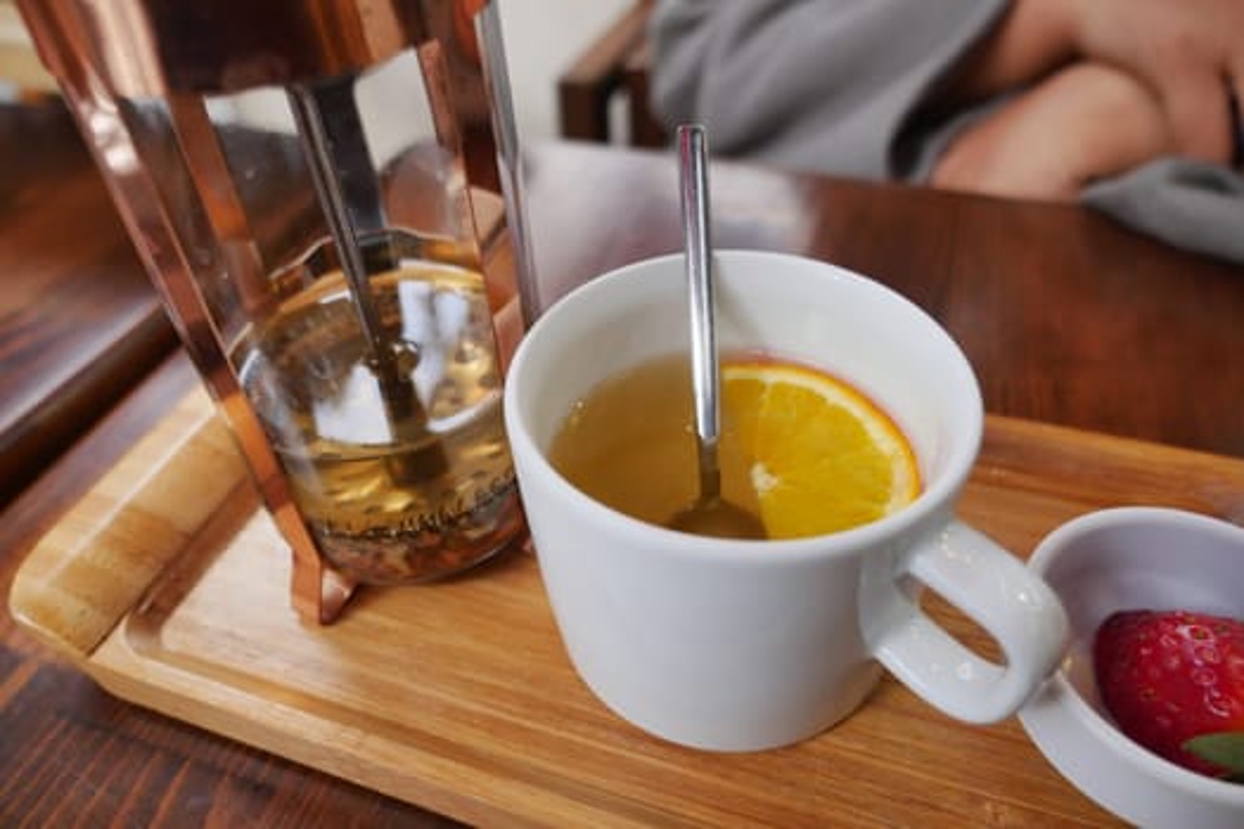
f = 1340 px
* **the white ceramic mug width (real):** 9.5 centimetres
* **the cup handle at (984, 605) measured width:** 3.0 centimetres
